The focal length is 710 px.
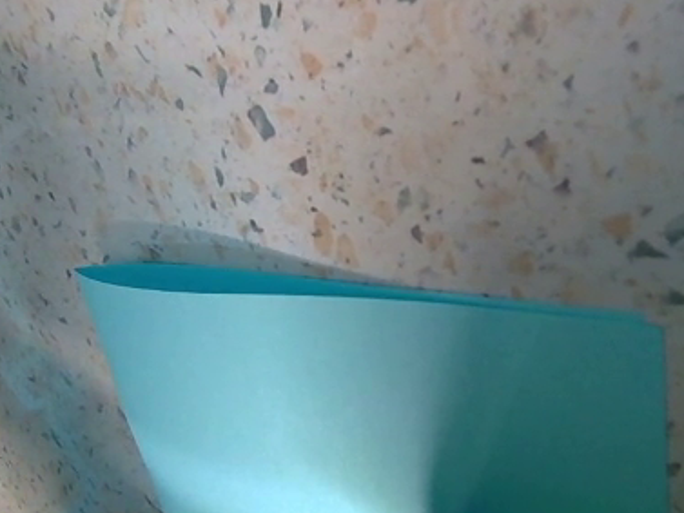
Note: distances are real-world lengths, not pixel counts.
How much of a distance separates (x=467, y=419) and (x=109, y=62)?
73mm

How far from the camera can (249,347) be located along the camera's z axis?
0.346ft

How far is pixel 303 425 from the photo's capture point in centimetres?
10.3

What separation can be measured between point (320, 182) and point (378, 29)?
2.0cm

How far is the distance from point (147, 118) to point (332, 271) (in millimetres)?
38

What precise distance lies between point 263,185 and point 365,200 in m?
0.018

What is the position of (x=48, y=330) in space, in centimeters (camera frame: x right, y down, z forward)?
(-6.2, 1.6, 16.0)

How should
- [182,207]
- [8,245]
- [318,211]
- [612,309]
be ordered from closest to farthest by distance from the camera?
1. [612,309]
2. [318,211]
3. [182,207]
4. [8,245]

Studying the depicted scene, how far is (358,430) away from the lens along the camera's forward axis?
0.312ft

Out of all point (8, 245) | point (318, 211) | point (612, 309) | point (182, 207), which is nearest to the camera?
point (612, 309)

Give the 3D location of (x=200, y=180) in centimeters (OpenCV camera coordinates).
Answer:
(-1.9, -1.0, 10.4)

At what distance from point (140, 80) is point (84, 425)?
91mm

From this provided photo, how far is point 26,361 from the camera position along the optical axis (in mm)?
176

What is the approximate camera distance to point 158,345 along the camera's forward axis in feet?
0.403

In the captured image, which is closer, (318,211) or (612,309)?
(612,309)

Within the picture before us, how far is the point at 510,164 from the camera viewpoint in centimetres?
6.8

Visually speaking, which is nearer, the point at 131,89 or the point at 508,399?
the point at 508,399

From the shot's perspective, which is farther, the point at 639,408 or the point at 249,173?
the point at 249,173

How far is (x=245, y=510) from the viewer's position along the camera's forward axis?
0.124 m

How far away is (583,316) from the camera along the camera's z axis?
6.7 cm

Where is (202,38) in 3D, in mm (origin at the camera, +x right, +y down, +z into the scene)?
(-17, -27, 93)

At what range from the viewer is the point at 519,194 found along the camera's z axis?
68mm
